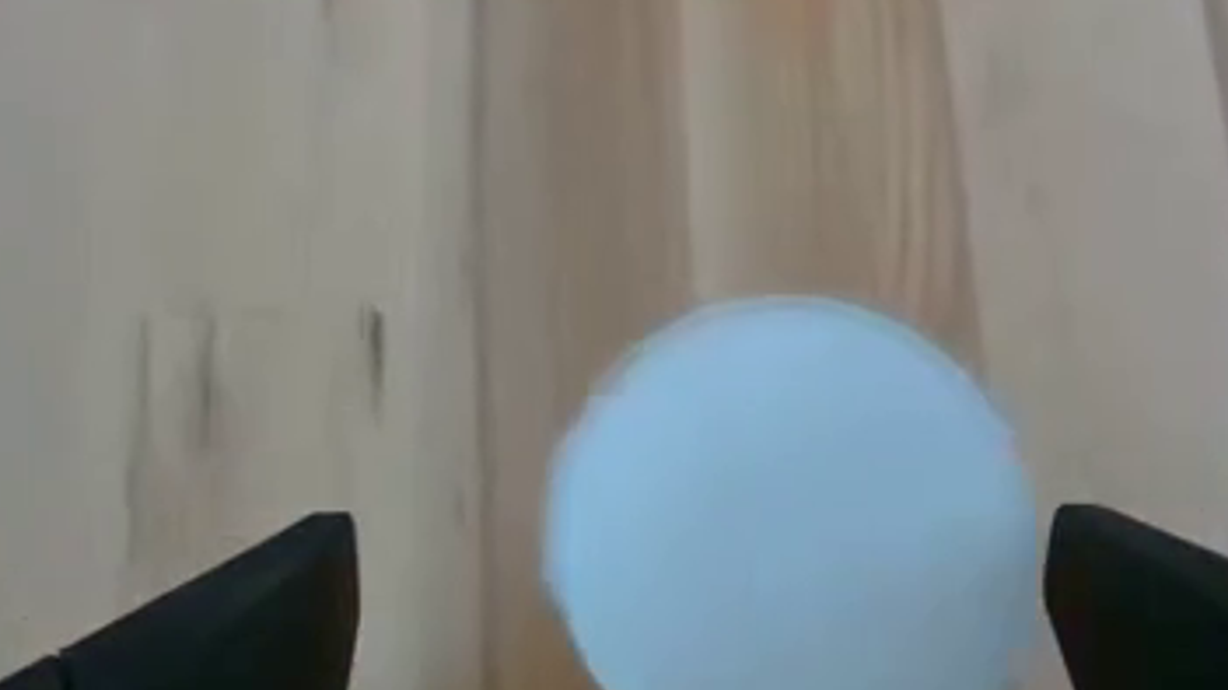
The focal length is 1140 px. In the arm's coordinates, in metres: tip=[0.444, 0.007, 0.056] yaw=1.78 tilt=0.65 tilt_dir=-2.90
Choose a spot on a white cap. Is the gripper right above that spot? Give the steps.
White cap: at (788, 541)
Where the gripper would land: (703, 562)
Offset right in the image ≈ 0.008 m
Offset up in the image ≈ 0.001 m
Image right, in the arm's axes = (cos(yaw), sin(yaw)) = (cos(1.78), sin(1.78)) = (-0.208, 0.978)
Image up, in the arm's axes = (-sin(yaw), cos(yaw)) = (-0.978, -0.208)
Move = offset right × image right + offset up × image up = 0.008 × (-0.208, 0.978) + 0.001 × (-0.978, -0.208) = (-0.003, 0.008) m
Goal = tip + move = (0.444, 0.007) + (-0.003, 0.008) = (0.441, 0.015) m
Length of the move = √((-0.003)² + 0.008²) = 0.009 m
Lined up (within 0.02 m)? 0.009 < 0.02, so yes
